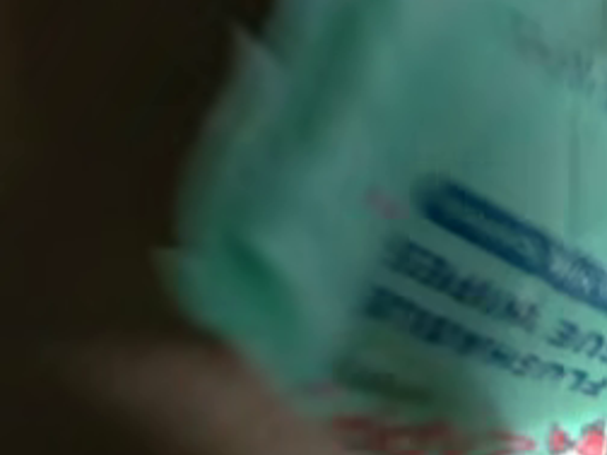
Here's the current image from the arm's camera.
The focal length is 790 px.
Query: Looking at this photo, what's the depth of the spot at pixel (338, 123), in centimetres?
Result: 10.2 cm.
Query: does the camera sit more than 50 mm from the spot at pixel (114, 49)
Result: Yes.
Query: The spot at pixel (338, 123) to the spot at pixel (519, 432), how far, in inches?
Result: 1.9 in.
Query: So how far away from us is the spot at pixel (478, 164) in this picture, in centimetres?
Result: 9.7 cm.
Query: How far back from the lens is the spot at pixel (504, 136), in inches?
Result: 3.8 in.
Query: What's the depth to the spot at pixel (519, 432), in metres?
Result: 0.104 m.
